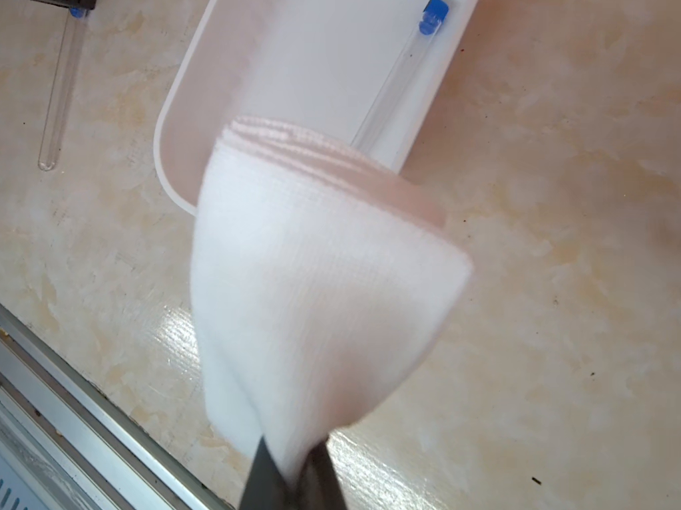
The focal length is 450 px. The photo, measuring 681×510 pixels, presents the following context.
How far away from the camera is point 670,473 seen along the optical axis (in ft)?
0.923

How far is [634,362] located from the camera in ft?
0.939

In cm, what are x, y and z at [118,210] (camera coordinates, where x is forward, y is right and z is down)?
(36.3, -19.2, -3.6)

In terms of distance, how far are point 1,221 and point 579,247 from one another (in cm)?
47.6

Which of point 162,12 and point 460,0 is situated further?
point 162,12

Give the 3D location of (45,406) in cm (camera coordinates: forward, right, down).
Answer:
(36.8, -25.3, 12.1)

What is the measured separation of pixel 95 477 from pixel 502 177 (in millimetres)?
373

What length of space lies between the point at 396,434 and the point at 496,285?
11.0cm

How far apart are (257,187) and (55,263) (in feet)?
1.240

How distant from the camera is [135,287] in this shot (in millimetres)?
355

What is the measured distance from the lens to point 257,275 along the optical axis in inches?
3.24

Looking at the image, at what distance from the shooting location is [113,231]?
1.189 feet

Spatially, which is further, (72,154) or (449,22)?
(72,154)

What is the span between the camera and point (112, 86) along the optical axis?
37.2 centimetres

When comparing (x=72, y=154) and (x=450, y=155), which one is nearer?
(x=450, y=155)

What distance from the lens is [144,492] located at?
1.129 ft

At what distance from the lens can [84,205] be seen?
1.213ft

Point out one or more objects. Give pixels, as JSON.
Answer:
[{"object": "folded white gauze cloth", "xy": [323, 288]}]
